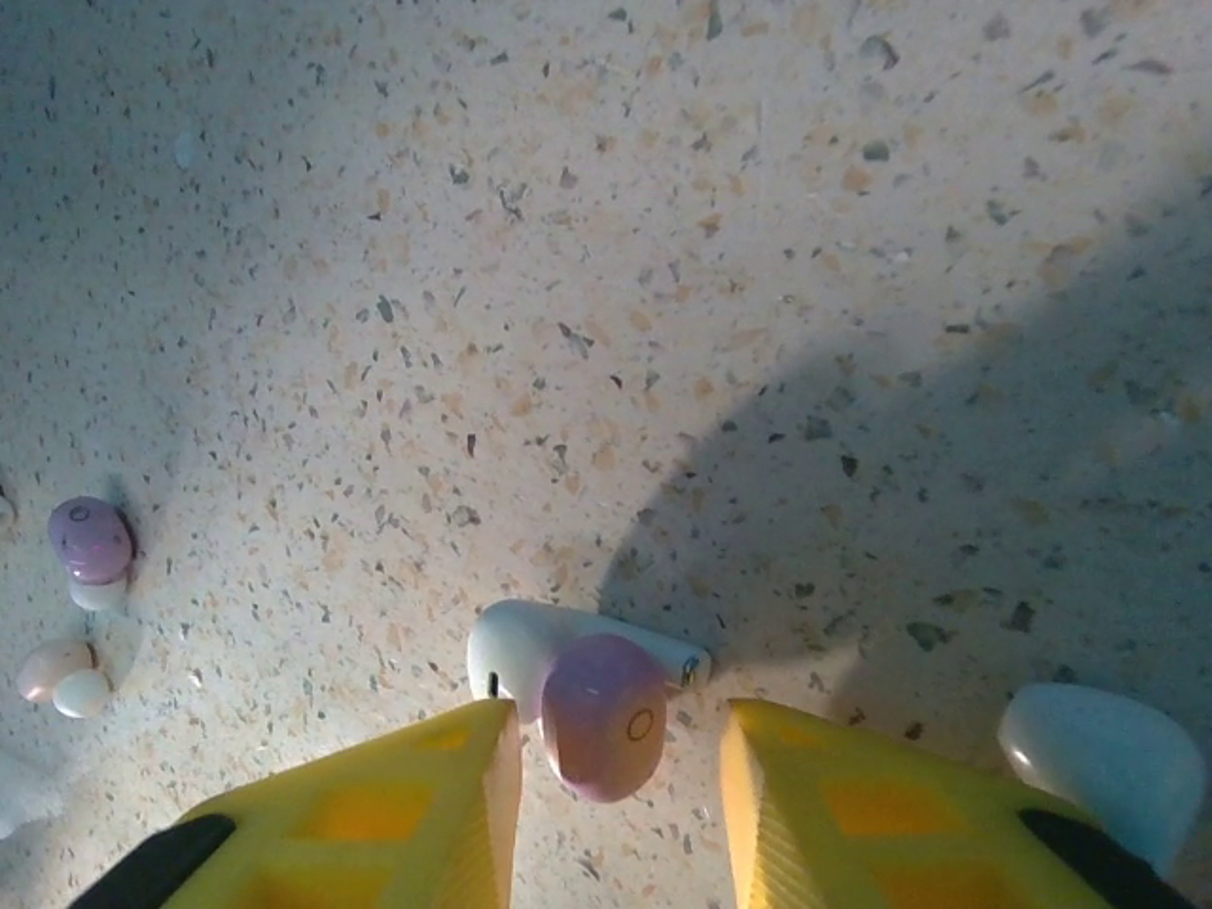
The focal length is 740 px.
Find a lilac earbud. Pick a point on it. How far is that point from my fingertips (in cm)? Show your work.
Where the fingertips would meet: pixel (619, 737), depth ≈ 9.3 cm
Lilac earbud: pixel (603, 690), depth ≈ 9.1 cm
Forward = object depth - fingertip depth = 9.1 - 9.3 = -0.2 cm
Right of the fingertips ≈ -0.2 cm
Down from the fingertips ≈ -0.7 cm
Total distance = √(forward² + right² + down²) = √((-0.2)² + (-0.2)² + (-0.7)²) = 0.8 cm
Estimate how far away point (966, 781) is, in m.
0.068
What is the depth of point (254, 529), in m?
0.155
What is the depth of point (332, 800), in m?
0.070
